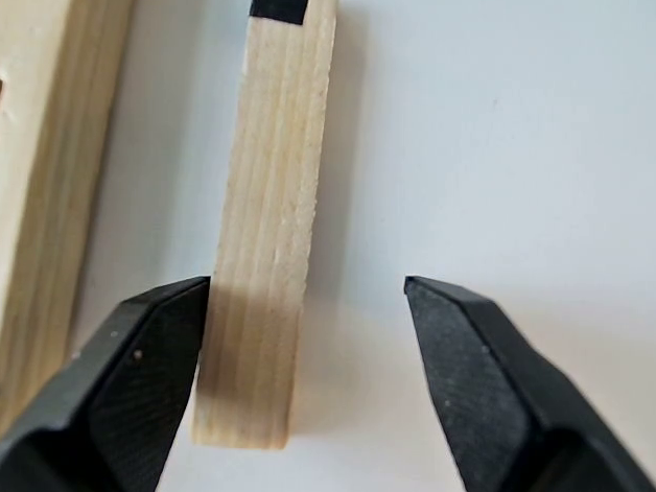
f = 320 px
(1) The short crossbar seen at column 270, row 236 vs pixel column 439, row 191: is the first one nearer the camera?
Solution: Yes
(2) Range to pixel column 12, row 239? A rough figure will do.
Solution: 8 cm
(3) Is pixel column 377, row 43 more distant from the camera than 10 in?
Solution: No
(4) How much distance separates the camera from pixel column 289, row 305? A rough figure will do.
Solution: 9 cm
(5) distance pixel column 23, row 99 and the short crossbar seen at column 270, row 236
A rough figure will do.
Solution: 8 cm
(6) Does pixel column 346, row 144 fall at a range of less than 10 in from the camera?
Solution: Yes
